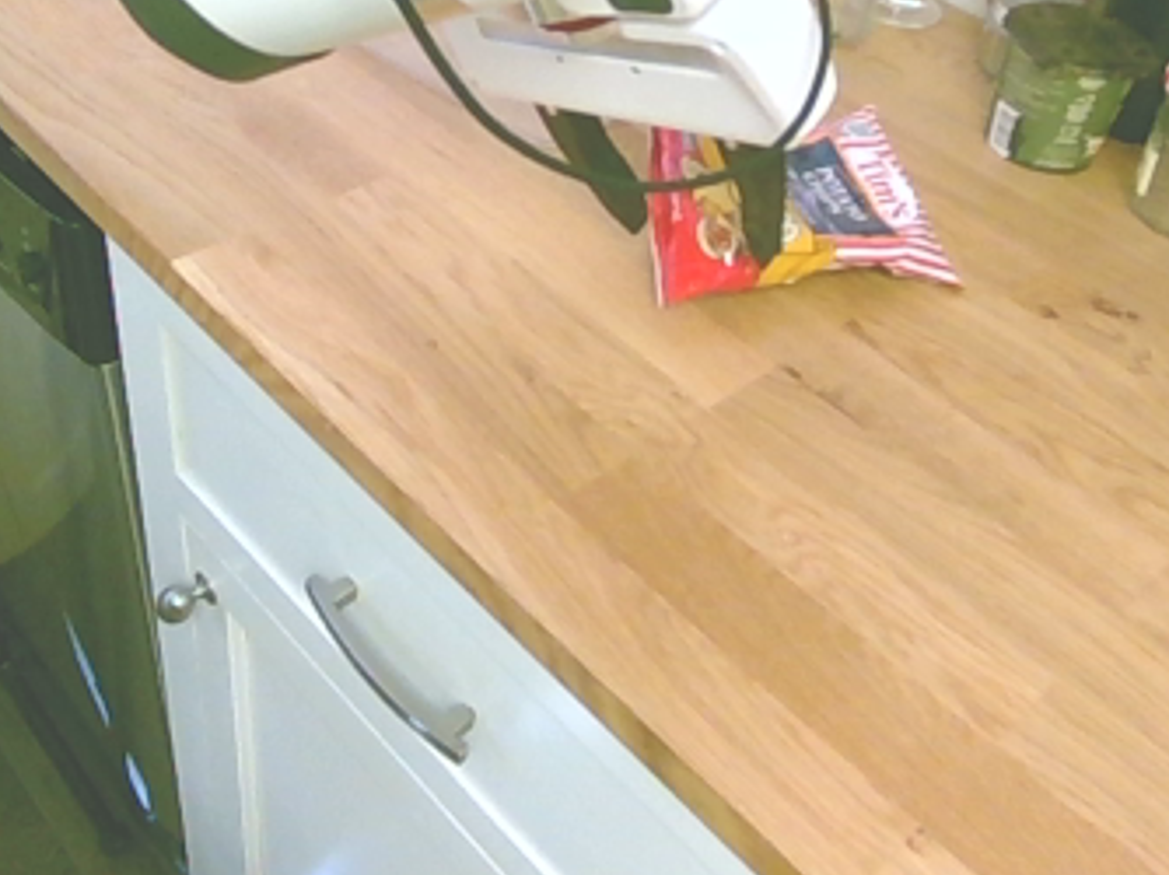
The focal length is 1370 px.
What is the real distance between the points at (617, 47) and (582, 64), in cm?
2.7
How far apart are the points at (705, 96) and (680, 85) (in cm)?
1.2
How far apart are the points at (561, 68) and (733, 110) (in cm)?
9.5
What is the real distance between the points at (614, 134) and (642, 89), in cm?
9.1
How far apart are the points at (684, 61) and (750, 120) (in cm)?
3.8
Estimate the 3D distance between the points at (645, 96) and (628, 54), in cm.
2.2
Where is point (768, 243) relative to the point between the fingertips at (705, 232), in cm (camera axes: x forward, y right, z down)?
-4.5, 2.6, 0.6
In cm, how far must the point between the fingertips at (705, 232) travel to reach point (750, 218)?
6.0
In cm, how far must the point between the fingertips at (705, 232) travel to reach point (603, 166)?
6.2
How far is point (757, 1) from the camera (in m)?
0.541
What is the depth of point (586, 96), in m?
0.638
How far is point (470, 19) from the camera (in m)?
0.649
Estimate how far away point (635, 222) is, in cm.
72.3
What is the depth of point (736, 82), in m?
0.561
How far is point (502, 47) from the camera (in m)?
0.651
